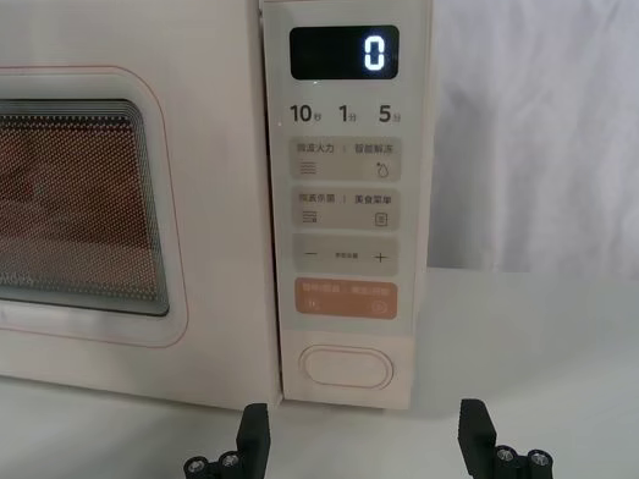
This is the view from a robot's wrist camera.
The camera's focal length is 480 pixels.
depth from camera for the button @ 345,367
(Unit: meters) That's 0.291 m.
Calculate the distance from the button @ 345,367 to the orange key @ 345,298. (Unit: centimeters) Somewhere around 4.6 cm.
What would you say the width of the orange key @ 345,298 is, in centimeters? 2.2 cm wide.
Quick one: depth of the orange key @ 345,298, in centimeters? Somewhere near 27.5 cm.
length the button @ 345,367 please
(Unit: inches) I make the button @ 345,367 about 2.3 in.
